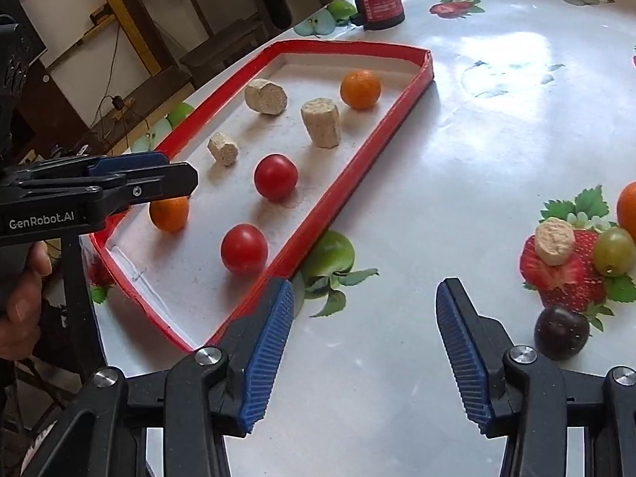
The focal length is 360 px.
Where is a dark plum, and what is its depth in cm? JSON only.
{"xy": [560, 333], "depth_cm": 13.8}
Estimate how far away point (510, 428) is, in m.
0.063
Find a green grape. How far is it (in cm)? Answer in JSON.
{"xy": [613, 256], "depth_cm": 15.5}
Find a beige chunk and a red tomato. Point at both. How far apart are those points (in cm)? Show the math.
Beige chunk: pixel (321, 115), depth ≈ 26.5 cm
Red tomato: pixel (242, 245), depth ≈ 21.4 cm
Offset across the image ≈ 10.0 cm
Depth offset = 26.5 − 21.4 = 5.1 cm
Total distance = √(offset across the image² + depth offset²) = √(10.0² + 5.1²) = 11.2 cm
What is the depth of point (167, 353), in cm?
20.2
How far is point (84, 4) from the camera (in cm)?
132.6
